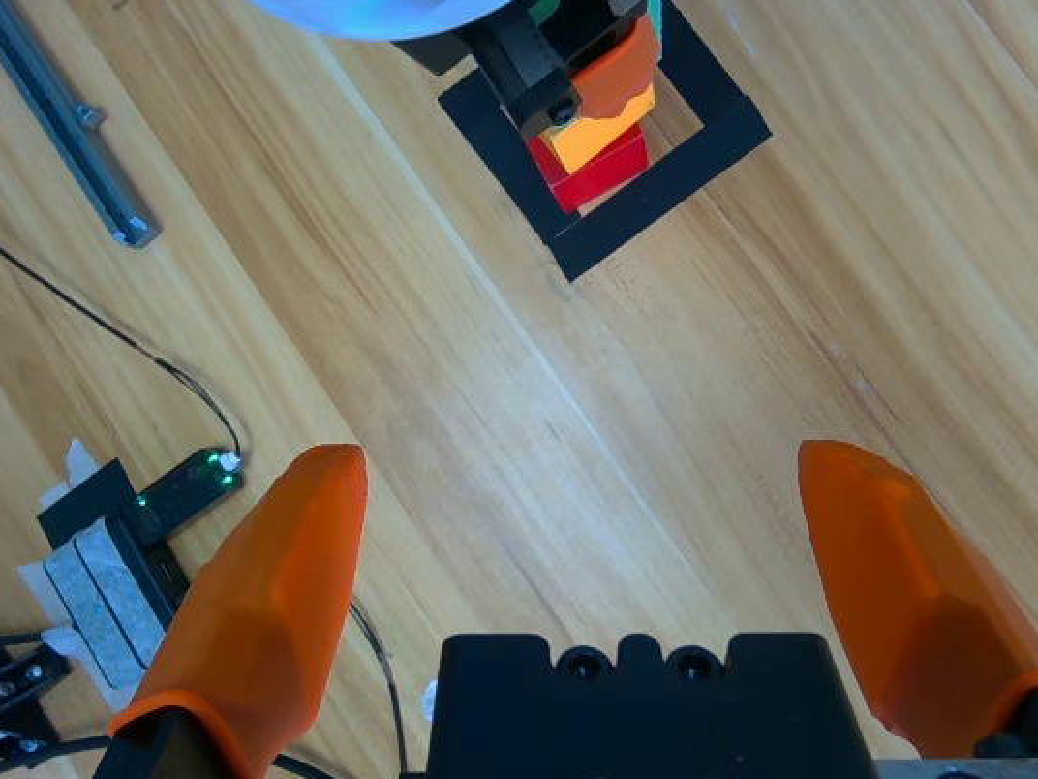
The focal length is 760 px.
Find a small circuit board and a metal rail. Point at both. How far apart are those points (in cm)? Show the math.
Small circuit board: at (188, 487), depth: about 34.5 cm
Metal rail: at (51, 103), depth: about 34.9 cm
Offset across the image: about 19.0 cm
Depth offset = 34.9 - 34.5 = 0.4 cm
Distance = sqrt(offset across the image^2 + depth offset^2) = sqrt(19.0^2 + 0.4^2) = 19.0 cm
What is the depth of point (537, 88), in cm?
15.6
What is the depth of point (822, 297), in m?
0.31
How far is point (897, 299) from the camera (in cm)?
30.2
